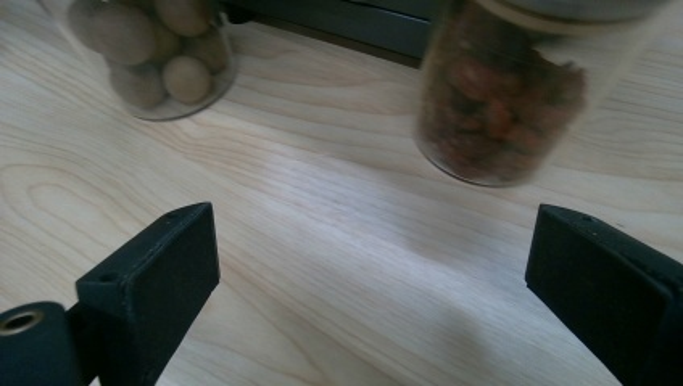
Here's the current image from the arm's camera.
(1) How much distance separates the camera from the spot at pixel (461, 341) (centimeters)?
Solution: About 12.8 cm
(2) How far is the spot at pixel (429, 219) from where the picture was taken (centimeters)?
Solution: About 15.1 cm
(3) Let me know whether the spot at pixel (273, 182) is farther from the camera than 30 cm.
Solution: Nope
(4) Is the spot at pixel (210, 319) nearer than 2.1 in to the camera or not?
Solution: Nope
